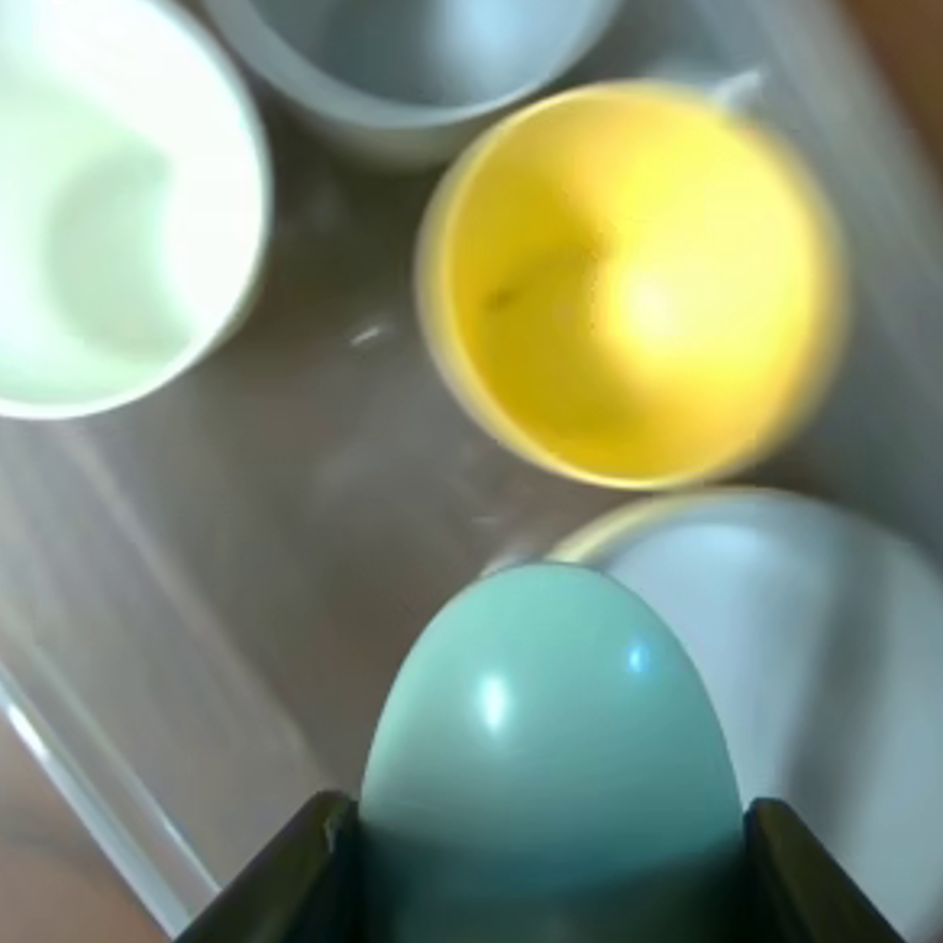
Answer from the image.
**Question:** Would a 0.2 meters slot accommodate the yellow bowl seen at 631,272 widthwise?
**Answer:** yes

**Question:** Say how far the white cup seen at 37,146 is from the grey bowl seen at 408,24. Answer in m. Digits only.
**Answer:** 0.111

**Question:** Where along the depth axis is the yellow bowl seen at 631,272, counting from the camera (m)? Digits only.
**Answer:** 0.274

